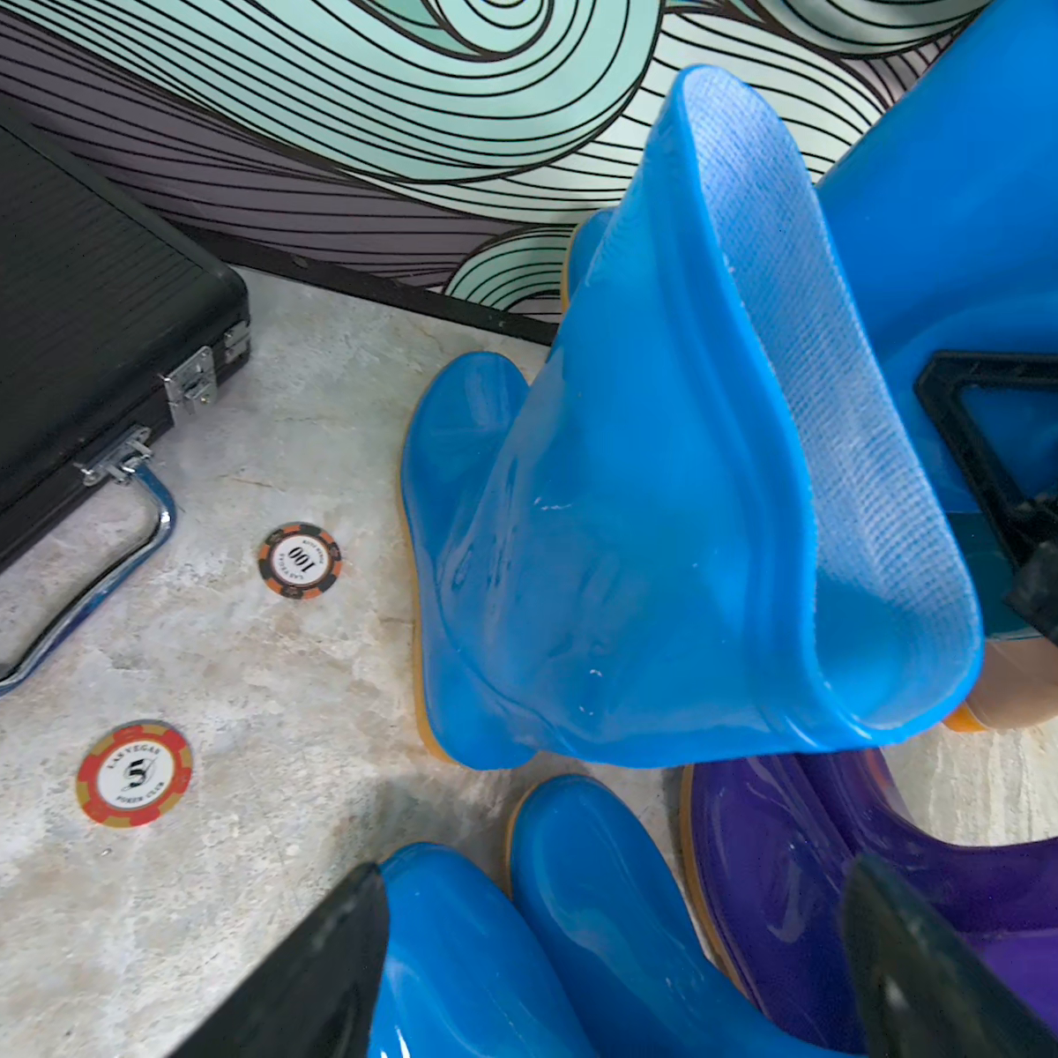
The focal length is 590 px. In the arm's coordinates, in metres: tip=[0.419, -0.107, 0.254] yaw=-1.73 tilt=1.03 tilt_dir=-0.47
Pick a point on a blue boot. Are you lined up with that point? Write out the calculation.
Blue boot: at (719, 465)
Spot straight below the gripper: (410, 876)
Offset right in the picture ≈ 0.017 m
Offset up in the picture ≈ 0.072 m
Picture right, in the arm's axes = (cos(yaw), sin(yaw)) = (cos(-1.73), sin(-1.73)) = (-0.159, -0.987)
Picture up, in the arm's axes = (-sin(yaw), cos(yaw)) = (0.987, -0.159)
Move = offset right * picture right + offset up * picture up = 0.017 * (-0.159, -0.987) + 0.072 * (0.987, -0.159) = (0.068, -0.028) m
New position = tip + move = (0.419, -0.107) + (0.068, -0.028) = (0.487, -0.135) m
Length of the move = sqrt(0.068^2 + (-0.028)^2) = 0.074 m
Lined up (within 0.02 m)? 0.074 >= 0.02, so no
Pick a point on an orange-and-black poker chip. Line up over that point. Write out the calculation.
Orange-and-black poker chip: at (296, 553)
Spot straight below the gripper: (410, 876)
Offset right in the picture ≈ -0.076 m
Offset up in the picture ≈ 0.146 m
Picture right, in the arm's axes = (cos(yaw), sin(yaw)) = (cos(-1.73), sin(-1.73)) = (-0.159, -0.987)
Picture up, in the arm's axes = (-sin(yaw), cos(yaw)) = (0.987, -0.159)
Move = offset right * picture right + offset up * picture up = -0.076 * (-0.159, -0.987) + 0.146 * (0.987, -0.159) = (0.156, 0.052) m
New position = tip + move = (0.419, -0.107) + (0.156, 0.052) = (0.575, -0.055) m
Length of the move = sqrt(0.156^2 + 0.052^2) = 0.164 m
Lined up before moving (within 0.02 m)? 0.164 >= 0.02, so no
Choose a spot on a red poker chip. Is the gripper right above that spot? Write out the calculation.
Red poker chip: at (137, 765)
Spot straight below the gripper: (410, 876)
Offset right in the picture ≈ -0.115 m
Offset up in the picture ≈ 0.040 m
Picture right, in the arm's axes = (cos(yaw), sin(yaw)) = (cos(-1.73), sin(-1.73)) = (-0.159, -0.987)
Picture up, in the arm's axes = (-sin(yaw), cos(yaw)) = (0.987, -0.159)
Move = offset right * picture right + offset up * picture up = -0.115 * (-0.159, -0.987) + 0.040 * (0.987, -0.159) = (0.058, 0.107) m
New position = tip + move = (0.419, -0.107) + (0.058, 0.107) = (0.477, 0.000) m
Length of the move = sqrt(0.058^2 + 0.107^2) = 0.122 m
Lined up (within 0.02 m)? 0.122 >= 0.02, so no
